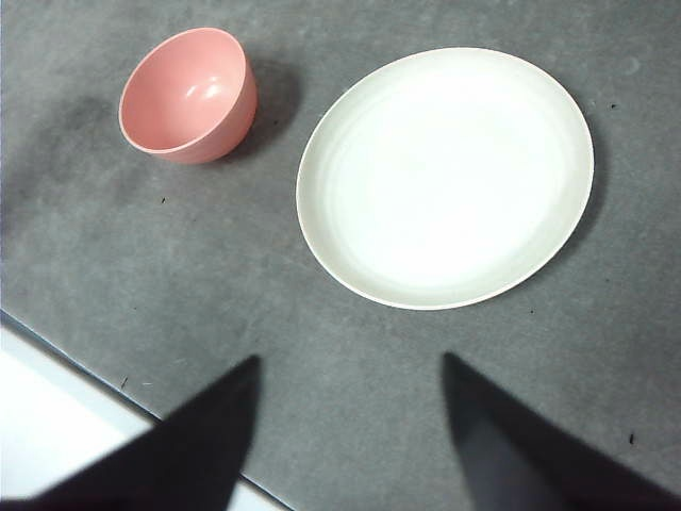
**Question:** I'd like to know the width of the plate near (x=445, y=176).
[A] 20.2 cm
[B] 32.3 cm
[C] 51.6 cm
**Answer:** A

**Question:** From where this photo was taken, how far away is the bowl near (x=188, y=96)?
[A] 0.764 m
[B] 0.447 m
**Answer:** B

